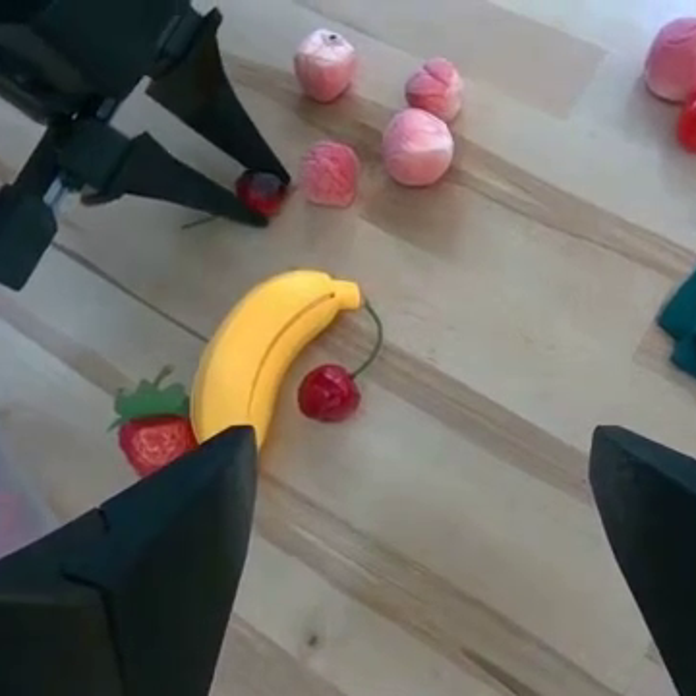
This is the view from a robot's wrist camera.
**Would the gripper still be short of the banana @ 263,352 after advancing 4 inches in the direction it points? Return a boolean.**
true

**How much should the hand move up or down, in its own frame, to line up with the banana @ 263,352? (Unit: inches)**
1.4 down

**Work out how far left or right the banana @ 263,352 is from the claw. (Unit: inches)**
2.3 left

